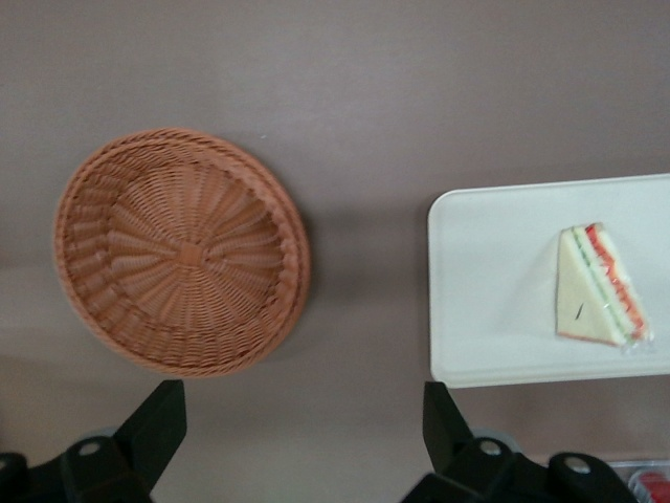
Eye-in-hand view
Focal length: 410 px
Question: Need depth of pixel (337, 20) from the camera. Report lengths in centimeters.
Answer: 43.8 cm

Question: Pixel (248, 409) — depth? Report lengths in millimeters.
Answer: 572 mm

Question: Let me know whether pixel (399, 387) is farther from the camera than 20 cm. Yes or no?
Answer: yes

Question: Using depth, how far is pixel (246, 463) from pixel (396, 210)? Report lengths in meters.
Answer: 0.431 m

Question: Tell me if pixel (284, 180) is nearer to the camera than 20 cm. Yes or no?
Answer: no

